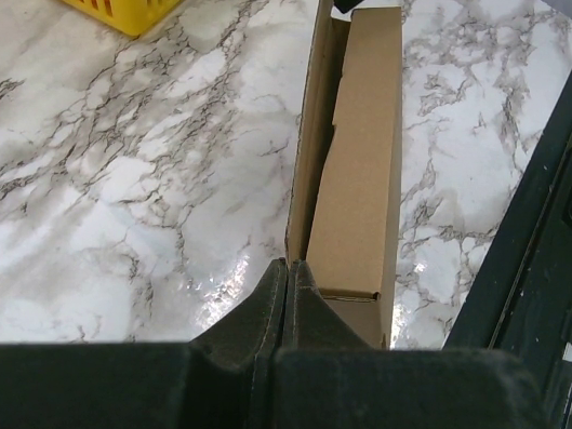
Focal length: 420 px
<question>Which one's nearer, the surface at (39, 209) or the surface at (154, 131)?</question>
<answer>the surface at (39, 209)</answer>
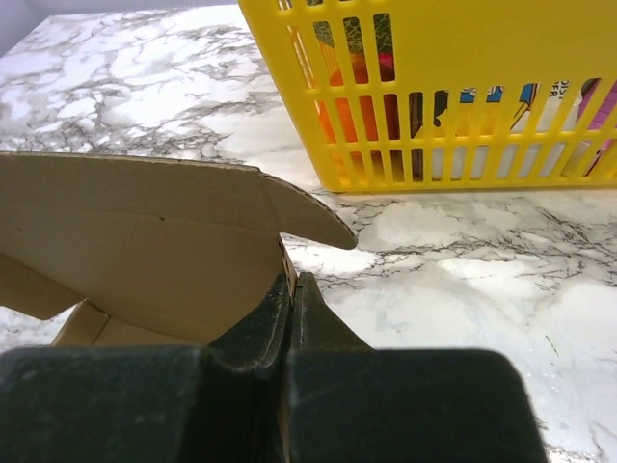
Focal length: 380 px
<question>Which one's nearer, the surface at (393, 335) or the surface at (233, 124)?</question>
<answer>the surface at (393, 335)</answer>
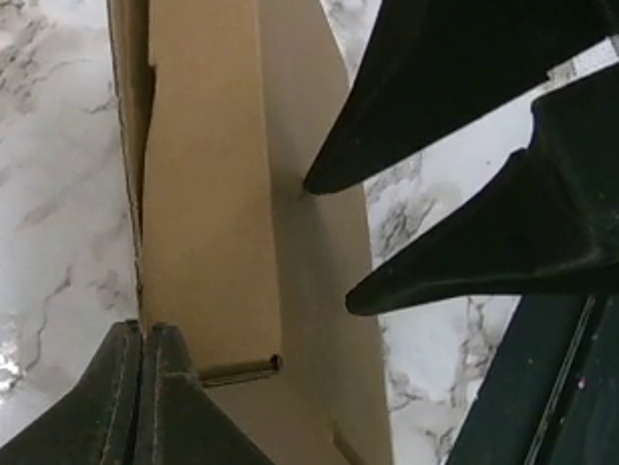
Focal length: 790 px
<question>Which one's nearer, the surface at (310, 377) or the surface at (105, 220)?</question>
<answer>the surface at (310, 377)</answer>
